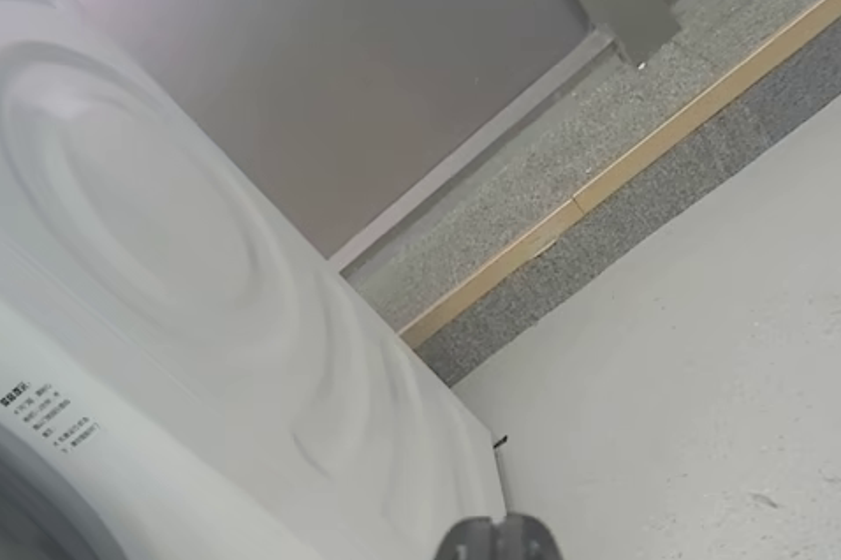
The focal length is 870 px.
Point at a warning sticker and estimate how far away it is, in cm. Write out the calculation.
Position in the image: (34, 402)
Edges: (16, 385), (81, 442)
Apparent span = √((81 - 16)² + (442 - 385)²) = 86 px
Physical span ≈ 4.5 cm
Depth = focal length × physical span / apparent span = 870 × 4.5 / 86 = 45.5 cm
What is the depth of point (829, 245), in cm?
91.4
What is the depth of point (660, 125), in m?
1.07
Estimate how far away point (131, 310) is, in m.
0.54
